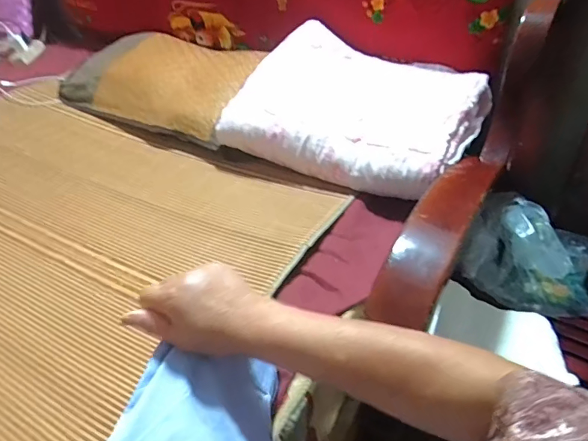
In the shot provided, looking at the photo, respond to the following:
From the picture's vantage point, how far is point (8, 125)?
1053 mm

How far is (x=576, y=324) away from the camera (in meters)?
0.751

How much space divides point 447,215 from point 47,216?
2.210 ft

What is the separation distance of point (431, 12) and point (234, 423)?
0.829 meters

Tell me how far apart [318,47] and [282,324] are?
719 mm

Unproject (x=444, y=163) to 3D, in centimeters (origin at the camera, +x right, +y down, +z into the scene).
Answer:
(23.6, -9.0, 69.4)

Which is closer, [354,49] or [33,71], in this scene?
[354,49]

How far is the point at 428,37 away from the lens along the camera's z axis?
90.5cm

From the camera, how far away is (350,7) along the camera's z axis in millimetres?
943

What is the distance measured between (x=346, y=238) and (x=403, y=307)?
0.228 metres

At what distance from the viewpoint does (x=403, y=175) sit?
0.709 meters

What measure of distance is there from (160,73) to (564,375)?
38.87 inches

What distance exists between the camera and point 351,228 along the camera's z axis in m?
0.712

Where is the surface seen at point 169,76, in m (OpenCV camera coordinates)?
(-0.292, -0.339, 1.031)

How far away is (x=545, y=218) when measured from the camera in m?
0.758

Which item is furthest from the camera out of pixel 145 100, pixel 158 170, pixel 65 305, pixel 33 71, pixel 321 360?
pixel 33 71

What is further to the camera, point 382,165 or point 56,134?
point 56,134

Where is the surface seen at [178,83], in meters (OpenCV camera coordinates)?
(-0.266, -0.316, 1.012)

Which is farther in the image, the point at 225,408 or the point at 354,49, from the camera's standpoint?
the point at 354,49

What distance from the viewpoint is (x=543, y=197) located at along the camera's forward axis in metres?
0.909

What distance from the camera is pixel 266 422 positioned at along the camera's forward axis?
439mm

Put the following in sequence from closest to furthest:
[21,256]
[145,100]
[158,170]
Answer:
[21,256] < [158,170] < [145,100]

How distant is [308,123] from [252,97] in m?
0.132
